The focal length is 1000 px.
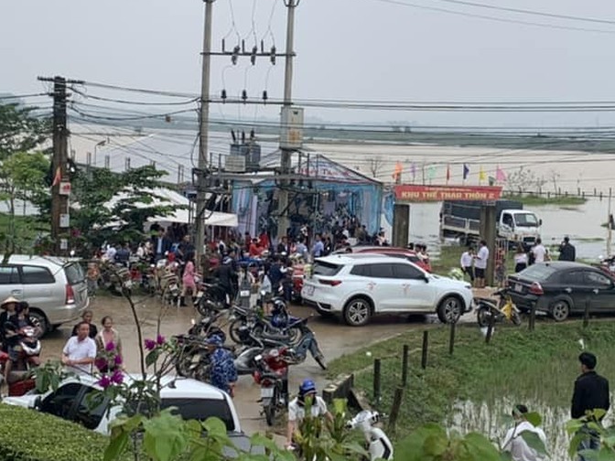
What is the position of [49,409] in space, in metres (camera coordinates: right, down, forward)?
(-2.43, 1.68, 9.63)

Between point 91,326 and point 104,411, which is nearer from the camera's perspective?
point 104,411

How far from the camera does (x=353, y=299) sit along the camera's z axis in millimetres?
19528

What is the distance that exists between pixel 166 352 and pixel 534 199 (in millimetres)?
69422

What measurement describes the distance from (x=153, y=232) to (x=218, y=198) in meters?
4.55

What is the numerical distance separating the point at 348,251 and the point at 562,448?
12.6 meters

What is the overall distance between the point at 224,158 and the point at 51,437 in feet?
73.5

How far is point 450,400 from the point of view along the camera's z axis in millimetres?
15074

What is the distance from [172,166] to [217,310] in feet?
73.5

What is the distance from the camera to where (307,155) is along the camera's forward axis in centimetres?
2996

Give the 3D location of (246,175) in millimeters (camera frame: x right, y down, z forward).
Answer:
(-1679, -1534, 27653)

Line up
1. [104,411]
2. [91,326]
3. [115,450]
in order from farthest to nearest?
[91,326] > [104,411] > [115,450]

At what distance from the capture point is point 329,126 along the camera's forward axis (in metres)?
45.7

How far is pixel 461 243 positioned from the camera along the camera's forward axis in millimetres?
38254

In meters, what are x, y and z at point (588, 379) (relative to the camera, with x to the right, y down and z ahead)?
(2.81, 1.49, 9.91)

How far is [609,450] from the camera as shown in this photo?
3.66 meters

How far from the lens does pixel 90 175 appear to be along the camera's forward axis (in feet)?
84.6

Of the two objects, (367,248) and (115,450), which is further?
(367,248)

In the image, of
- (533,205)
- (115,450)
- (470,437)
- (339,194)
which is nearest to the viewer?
(470,437)

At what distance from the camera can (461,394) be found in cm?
1537

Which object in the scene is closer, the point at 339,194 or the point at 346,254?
the point at 346,254

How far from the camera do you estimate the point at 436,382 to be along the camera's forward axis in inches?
616

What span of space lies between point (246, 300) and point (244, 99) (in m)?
10.8
